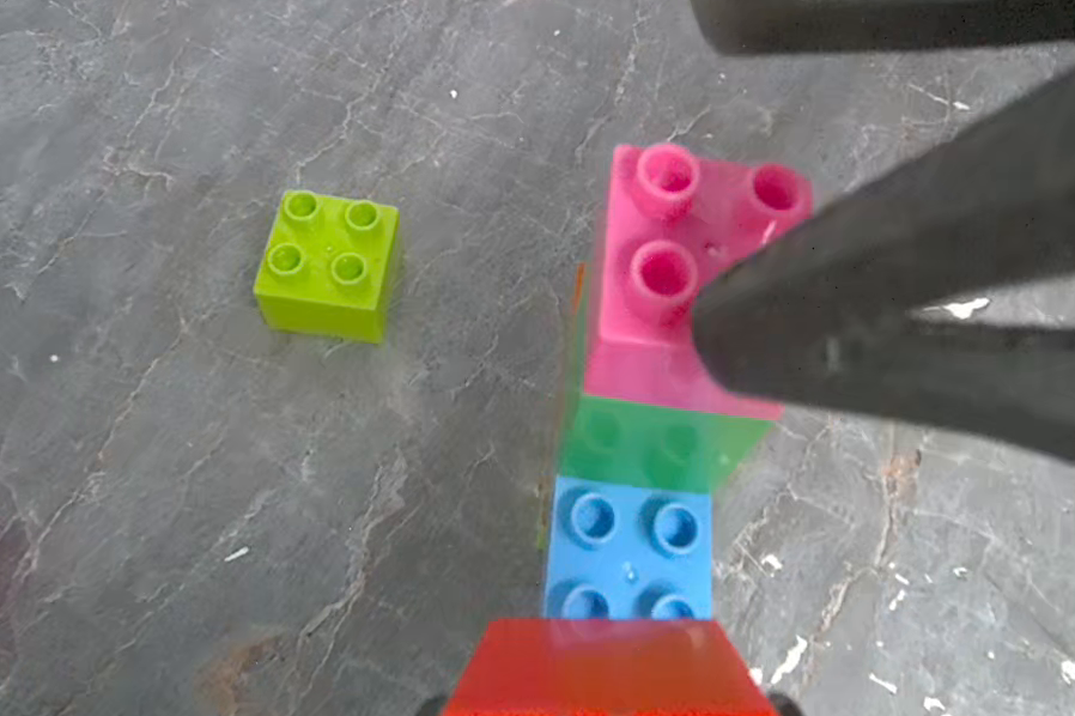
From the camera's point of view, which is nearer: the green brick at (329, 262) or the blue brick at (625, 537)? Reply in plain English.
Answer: Closer: the blue brick
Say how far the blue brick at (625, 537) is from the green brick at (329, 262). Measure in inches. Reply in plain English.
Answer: Around 4.8 inches, point to point.
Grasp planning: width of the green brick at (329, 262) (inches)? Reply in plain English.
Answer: Maybe 1.3 inches.
